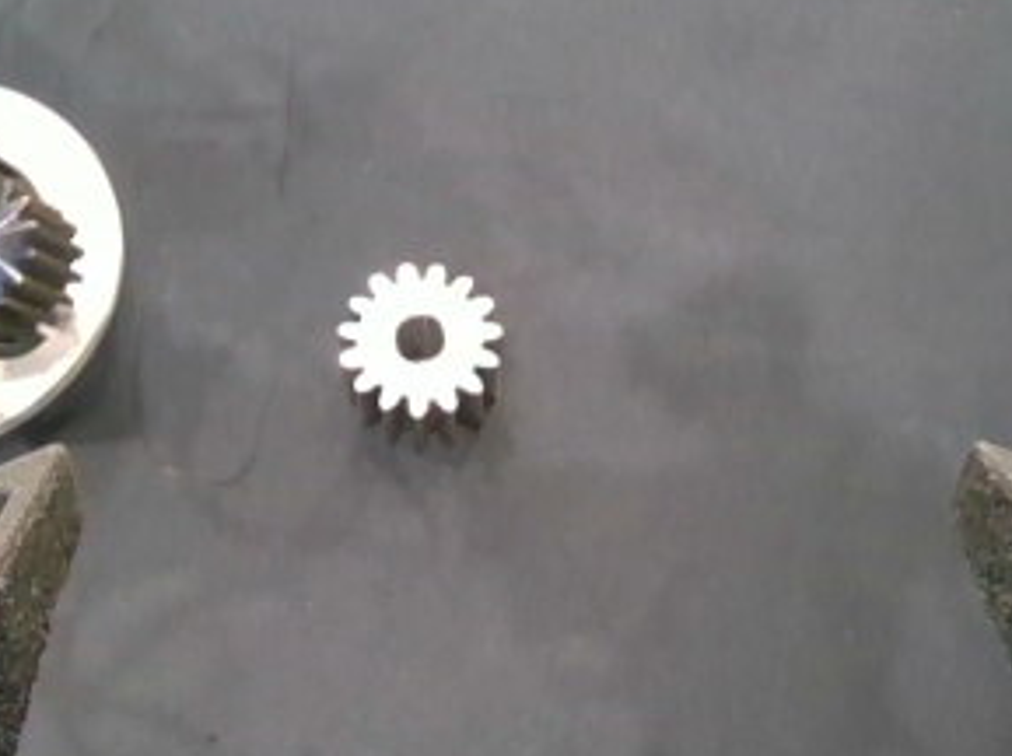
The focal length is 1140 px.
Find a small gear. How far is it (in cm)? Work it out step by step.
Position in the image: (421, 337)
Endpoints: (344, 353), (495, 353)
Size in the image = 495 - 344 = 151 px
Actual size ≈ 4.6 cm
Depth = focal length × actual size / size in the image = 1140 × 4.6 / 151 = 34.7 cm
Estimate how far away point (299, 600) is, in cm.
36.1
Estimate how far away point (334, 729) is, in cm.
35.1
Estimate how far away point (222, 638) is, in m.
0.360
